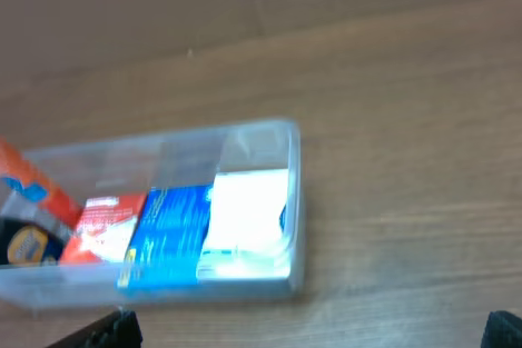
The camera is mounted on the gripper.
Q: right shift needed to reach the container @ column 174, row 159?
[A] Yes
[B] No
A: B
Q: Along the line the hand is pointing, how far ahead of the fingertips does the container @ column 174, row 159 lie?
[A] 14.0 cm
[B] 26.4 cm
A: B
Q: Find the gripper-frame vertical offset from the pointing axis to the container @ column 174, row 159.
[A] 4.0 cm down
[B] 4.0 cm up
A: A
